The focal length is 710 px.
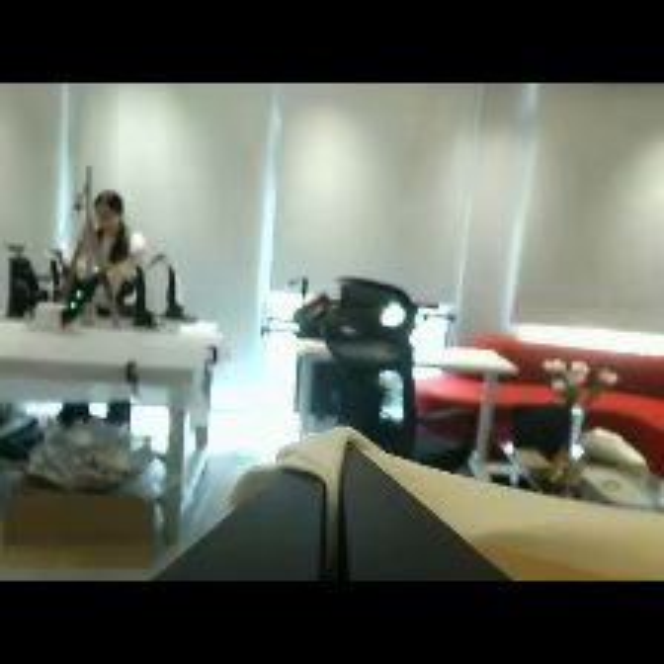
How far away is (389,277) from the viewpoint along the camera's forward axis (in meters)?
3.80
